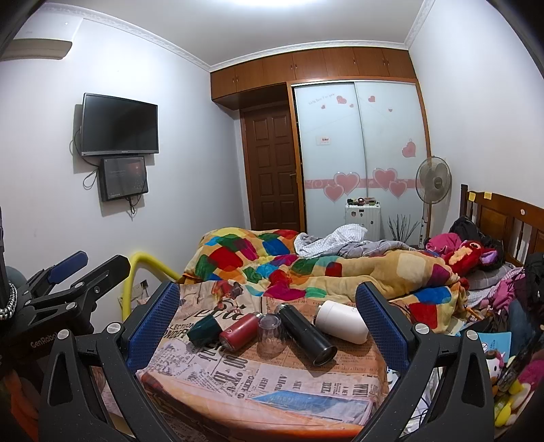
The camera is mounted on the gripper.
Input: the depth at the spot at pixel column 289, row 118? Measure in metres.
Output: 2.69 m
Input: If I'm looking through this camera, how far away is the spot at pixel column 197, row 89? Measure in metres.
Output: 2.01 m
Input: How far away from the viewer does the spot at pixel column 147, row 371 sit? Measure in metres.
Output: 0.37 m
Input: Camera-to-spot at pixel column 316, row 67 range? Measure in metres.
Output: 1.82 m
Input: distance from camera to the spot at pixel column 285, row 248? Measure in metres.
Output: 1.27 m
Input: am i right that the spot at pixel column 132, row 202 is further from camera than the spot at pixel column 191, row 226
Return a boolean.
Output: false
